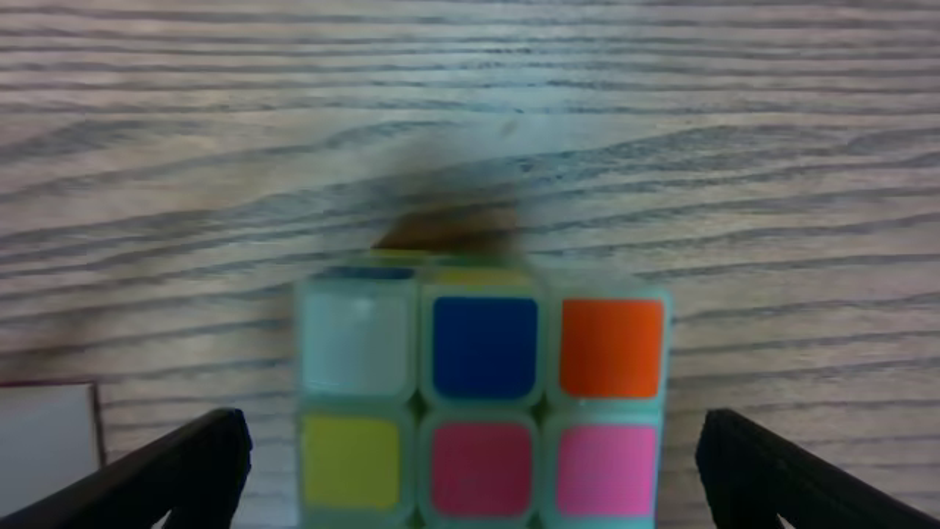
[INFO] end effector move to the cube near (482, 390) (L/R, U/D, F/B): right 0.003 meters / up 0.025 meters / back 0.016 meters
